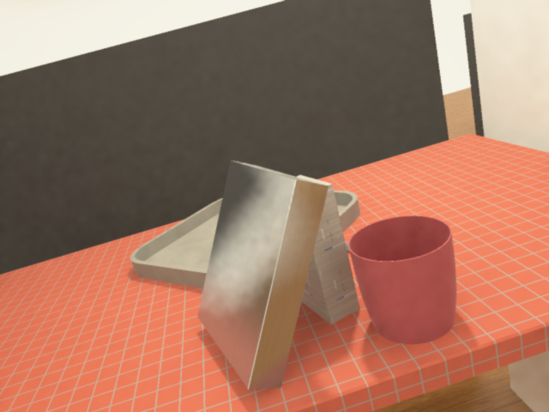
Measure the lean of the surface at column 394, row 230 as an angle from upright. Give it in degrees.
1 degree
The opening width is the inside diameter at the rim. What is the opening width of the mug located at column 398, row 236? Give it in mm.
89 mm
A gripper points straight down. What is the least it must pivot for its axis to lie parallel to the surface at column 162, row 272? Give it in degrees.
0 degrees
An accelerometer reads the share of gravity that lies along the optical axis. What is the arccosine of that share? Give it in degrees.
71 degrees
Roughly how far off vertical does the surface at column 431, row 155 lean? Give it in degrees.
90 degrees
